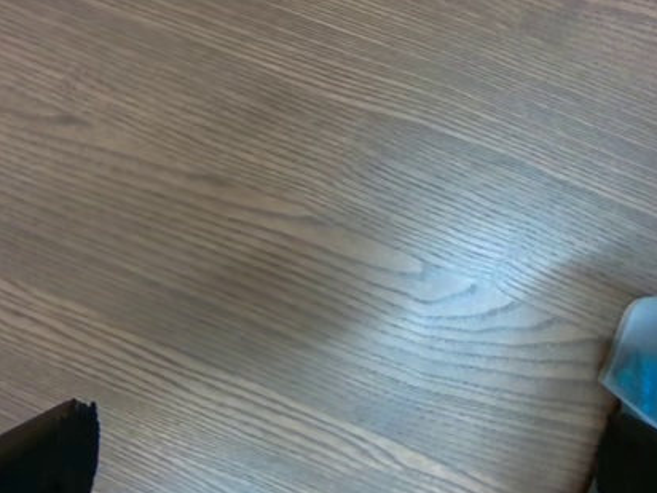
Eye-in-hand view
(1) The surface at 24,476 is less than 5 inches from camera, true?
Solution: Yep.
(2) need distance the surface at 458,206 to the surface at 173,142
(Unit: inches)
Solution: 7.9 inches.
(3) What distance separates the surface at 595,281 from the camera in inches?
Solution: 13.8 inches.
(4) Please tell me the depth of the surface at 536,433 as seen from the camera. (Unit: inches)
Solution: 13.8 inches.
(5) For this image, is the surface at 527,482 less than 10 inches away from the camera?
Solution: Nope.
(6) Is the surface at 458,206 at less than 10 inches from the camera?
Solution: Nope.
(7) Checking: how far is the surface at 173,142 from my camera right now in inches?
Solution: 14.2 inches.
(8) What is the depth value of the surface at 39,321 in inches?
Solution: 14.3 inches.
